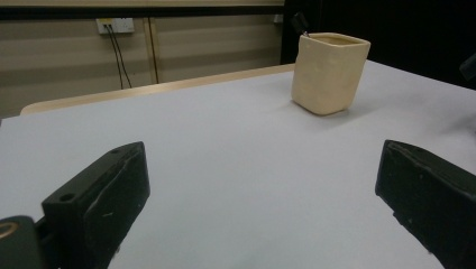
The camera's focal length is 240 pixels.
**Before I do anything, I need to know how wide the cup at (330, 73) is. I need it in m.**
about 0.098 m

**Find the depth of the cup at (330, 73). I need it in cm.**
about 34.0 cm

